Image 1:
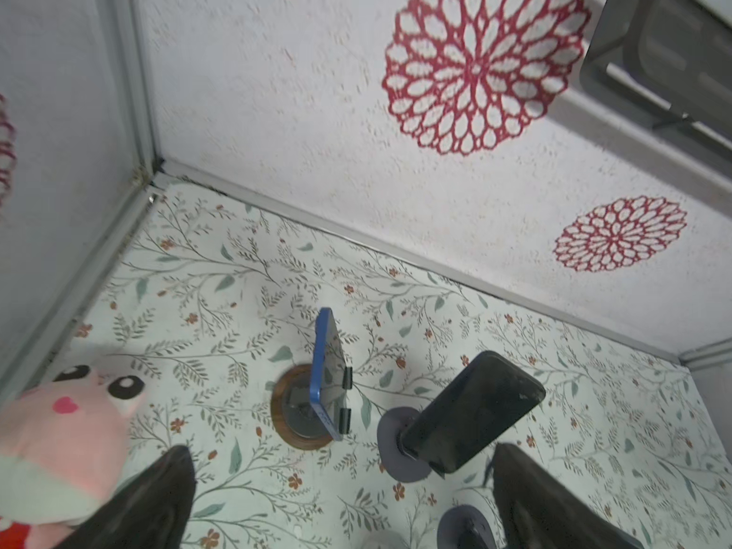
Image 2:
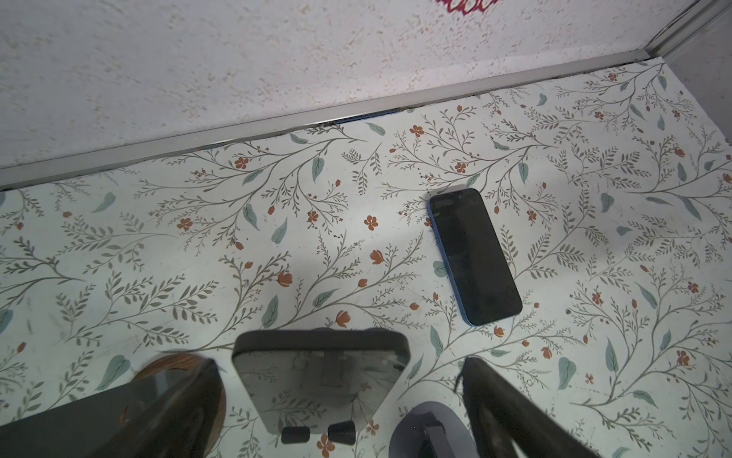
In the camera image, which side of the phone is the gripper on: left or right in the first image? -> Left.
